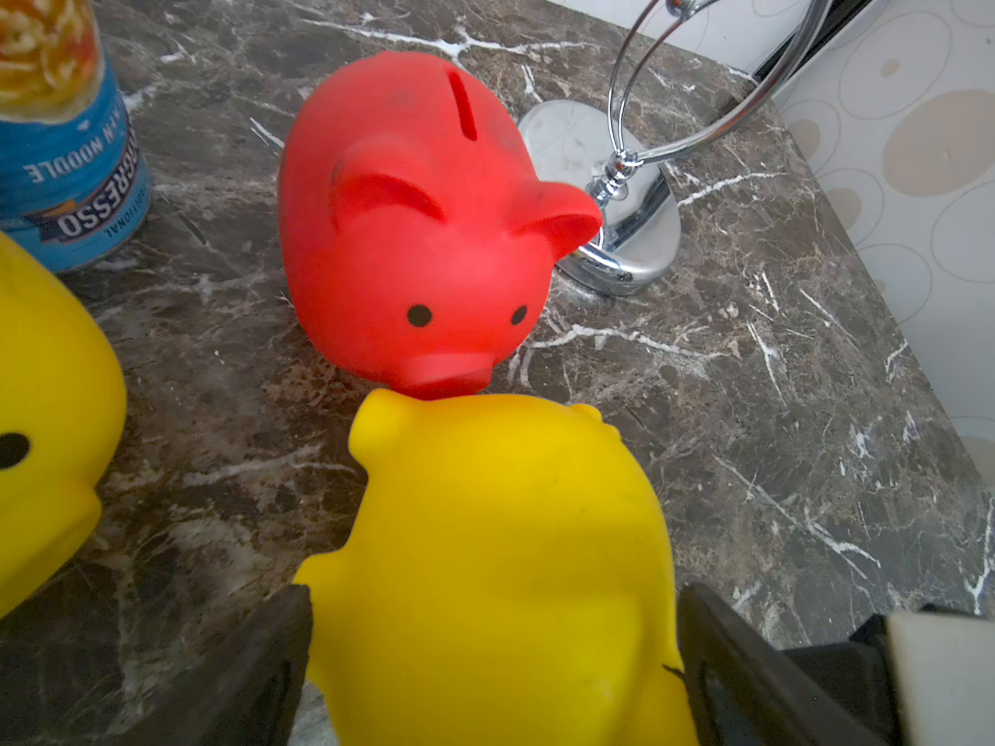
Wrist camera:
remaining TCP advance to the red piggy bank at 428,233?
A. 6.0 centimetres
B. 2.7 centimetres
A
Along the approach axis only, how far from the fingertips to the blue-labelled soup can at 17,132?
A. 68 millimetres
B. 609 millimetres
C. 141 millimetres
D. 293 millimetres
A
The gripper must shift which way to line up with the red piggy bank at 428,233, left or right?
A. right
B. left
B
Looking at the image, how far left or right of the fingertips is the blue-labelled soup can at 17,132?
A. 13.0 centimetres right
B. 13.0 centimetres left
B
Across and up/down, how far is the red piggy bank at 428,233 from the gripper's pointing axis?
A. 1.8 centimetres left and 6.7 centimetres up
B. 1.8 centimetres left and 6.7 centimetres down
A
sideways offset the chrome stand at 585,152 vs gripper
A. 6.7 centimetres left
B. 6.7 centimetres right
B
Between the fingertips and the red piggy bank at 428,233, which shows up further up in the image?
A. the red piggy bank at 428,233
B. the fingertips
A
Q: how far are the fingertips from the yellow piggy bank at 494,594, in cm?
0.9 centimetres
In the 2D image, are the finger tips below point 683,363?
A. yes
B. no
A
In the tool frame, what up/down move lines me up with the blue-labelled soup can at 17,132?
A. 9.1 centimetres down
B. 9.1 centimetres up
B
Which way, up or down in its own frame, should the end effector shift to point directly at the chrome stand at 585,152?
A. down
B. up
B
